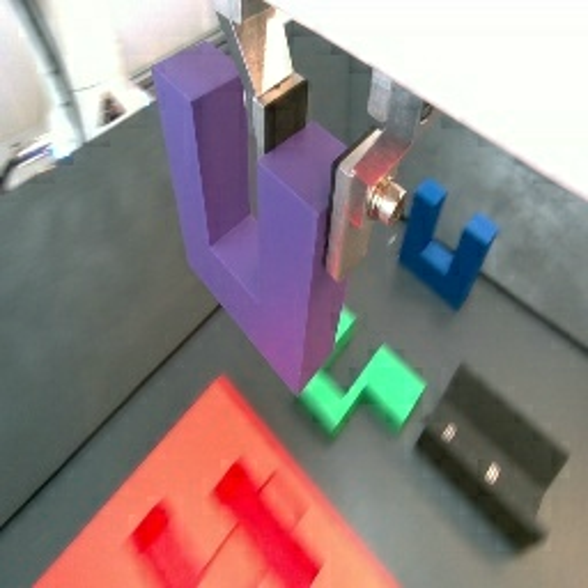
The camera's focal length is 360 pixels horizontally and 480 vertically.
So how far away from us is pixel 476,364 in this picture? Measure in mm. Reply in plain English. That's 451 mm.
Please compute the straight-line distance between pixel 145,398 and pixel 113,26. Measure in mm. Reply in plain English. Close to 385 mm.
is pixel 262,240 further away than 200 mm from cam
Return a boolean. False
How far away from the viewer does pixel 67,451 sit? Measure in mm. Reply in plain English. That's 389 mm.
Does pixel 426,435 appear closer to the camera than pixel 145,398 in this picture? Return a boolean. True
From the camera's point of view, is pixel 113,26 or pixel 439,527 farther away? Reply in plain English. Pixel 113,26, it's more distant.
